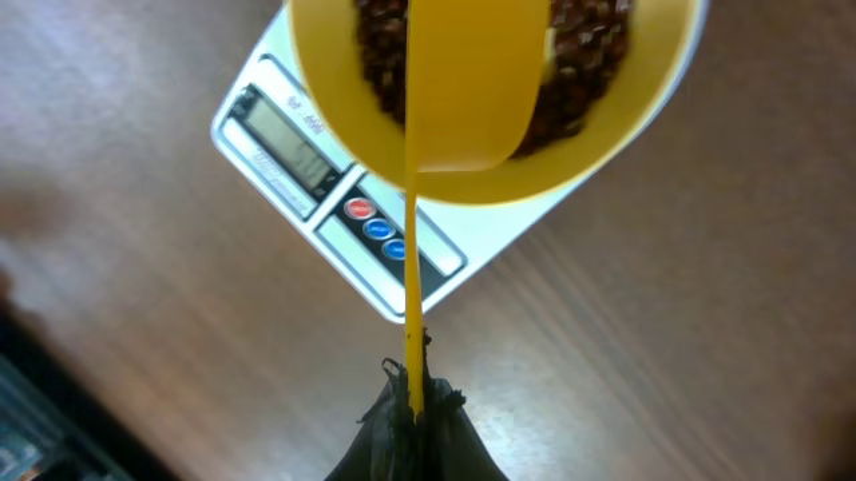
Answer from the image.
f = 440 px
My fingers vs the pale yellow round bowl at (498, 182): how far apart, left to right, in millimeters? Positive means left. -26
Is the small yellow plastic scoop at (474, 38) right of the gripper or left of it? right
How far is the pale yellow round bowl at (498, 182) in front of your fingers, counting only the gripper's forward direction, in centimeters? 7.9
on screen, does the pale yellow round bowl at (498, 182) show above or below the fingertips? above
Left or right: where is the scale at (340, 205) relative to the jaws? left
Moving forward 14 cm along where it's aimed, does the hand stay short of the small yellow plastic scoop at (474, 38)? no
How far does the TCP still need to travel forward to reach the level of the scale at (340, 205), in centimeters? 14.1
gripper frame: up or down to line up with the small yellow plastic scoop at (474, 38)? up
